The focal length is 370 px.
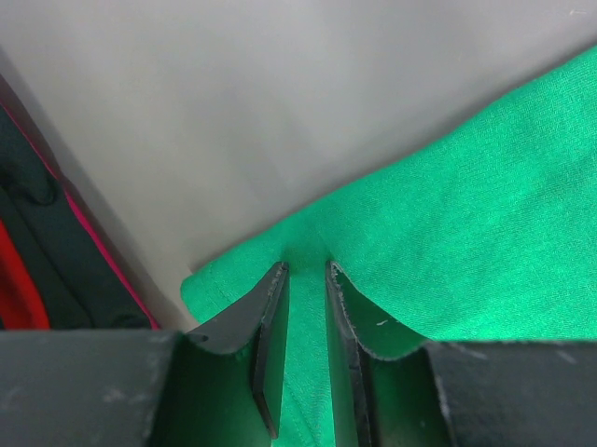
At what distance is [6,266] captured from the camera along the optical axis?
156 millimetres

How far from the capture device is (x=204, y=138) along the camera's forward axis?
156 mm

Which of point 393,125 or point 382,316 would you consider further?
point 393,125

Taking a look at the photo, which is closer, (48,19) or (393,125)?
(393,125)

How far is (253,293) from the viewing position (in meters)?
0.106

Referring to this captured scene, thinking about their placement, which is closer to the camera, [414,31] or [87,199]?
[414,31]

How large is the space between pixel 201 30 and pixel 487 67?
10.5 cm

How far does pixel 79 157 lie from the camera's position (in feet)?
0.600

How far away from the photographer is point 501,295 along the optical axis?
0.422 ft

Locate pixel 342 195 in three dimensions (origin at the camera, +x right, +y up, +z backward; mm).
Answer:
(15, 11, -136)

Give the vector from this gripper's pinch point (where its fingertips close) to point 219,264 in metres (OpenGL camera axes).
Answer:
(-0.038, 0.001, -0.014)

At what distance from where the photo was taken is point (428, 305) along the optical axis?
0.139 meters

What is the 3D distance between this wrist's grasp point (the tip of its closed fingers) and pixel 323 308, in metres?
0.020

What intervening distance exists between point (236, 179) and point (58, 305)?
0.099m

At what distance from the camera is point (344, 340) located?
74 millimetres

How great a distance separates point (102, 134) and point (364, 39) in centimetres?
12.9

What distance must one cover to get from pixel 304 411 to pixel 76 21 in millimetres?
206

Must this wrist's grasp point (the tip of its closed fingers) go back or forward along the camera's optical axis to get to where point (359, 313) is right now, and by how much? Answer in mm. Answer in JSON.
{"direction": "back", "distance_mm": 57}

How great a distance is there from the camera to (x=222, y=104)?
149 millimetres

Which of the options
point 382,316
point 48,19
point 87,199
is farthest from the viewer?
point 87,199

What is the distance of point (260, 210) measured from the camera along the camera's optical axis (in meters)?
0.158

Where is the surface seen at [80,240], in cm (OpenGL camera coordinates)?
(-10.6, -0.8, -17.2)

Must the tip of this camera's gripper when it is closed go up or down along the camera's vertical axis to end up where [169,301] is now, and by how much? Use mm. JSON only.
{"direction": "down", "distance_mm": 22}

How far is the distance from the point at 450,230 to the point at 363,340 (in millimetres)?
71

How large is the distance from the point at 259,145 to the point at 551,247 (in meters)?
0.112

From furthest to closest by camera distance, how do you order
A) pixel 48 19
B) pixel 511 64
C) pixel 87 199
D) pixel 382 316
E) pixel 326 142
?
pixel 87 199 > pixel 48 19 > pixel 326 142 > pixel 511 64 > pixel 382 316

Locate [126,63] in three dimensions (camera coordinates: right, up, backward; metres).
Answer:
(-0.077, 0.070, -0.157)
